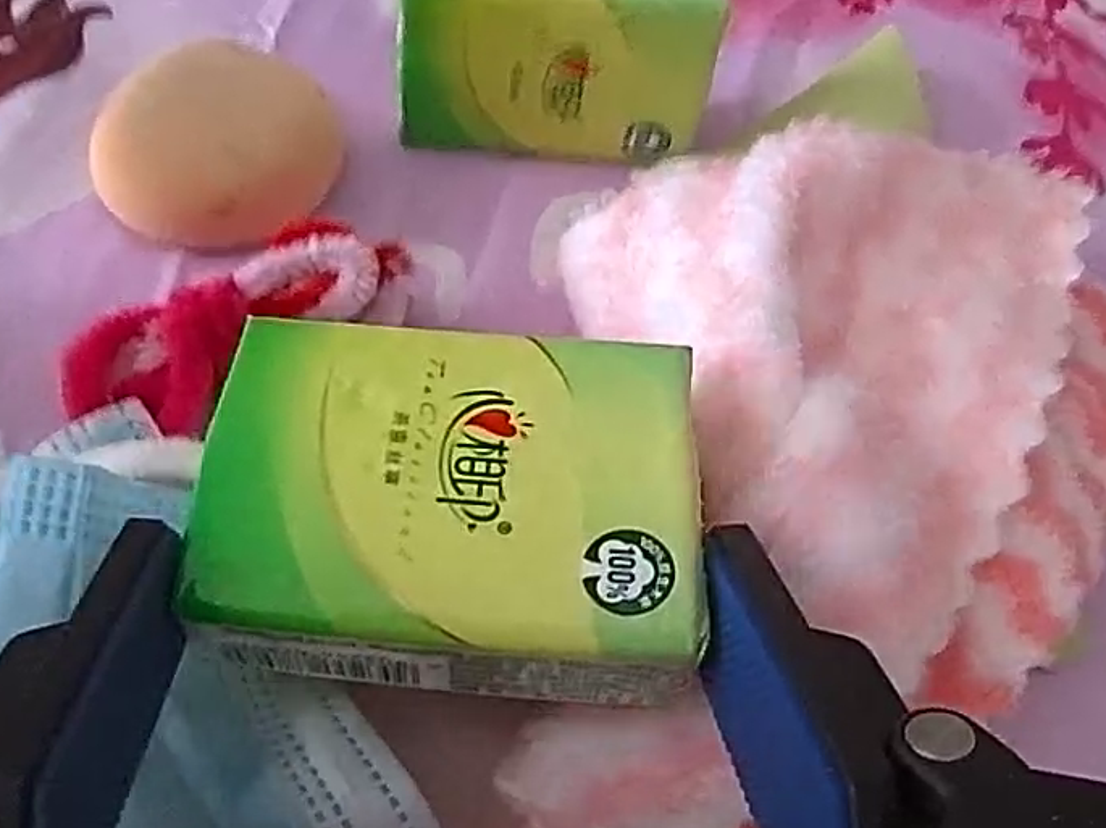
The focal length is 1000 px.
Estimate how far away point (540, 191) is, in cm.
20.8
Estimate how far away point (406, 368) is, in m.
0.130
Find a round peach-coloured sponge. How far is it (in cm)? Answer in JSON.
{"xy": [215, 147], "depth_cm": 19.0}
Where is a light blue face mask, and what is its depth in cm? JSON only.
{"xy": [268, 817], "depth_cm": 11.4}
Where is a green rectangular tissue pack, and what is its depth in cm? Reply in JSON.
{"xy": [422, 510], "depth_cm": 11.6}
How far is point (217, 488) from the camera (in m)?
0.119
